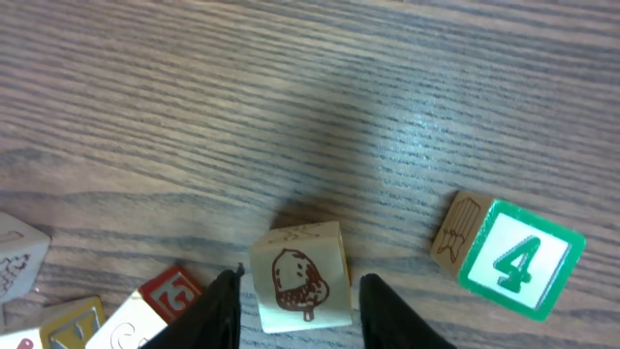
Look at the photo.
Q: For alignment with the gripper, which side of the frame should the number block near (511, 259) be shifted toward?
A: Left
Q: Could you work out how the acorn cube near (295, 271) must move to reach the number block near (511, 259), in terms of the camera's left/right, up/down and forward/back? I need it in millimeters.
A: Right by 66 mm, then up by 6 mm, then back by 7 mm
